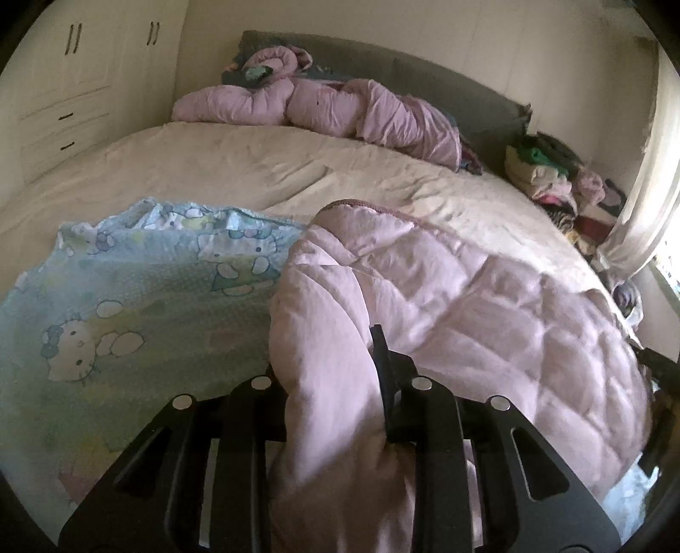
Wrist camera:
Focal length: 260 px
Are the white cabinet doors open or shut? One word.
Shut
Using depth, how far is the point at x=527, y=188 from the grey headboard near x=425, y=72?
928 millimeters
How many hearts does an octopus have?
Three hearts
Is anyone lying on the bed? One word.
No
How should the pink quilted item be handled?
Grip the fabric firmly but gently and lift slowly so it doesn't snag or tear.
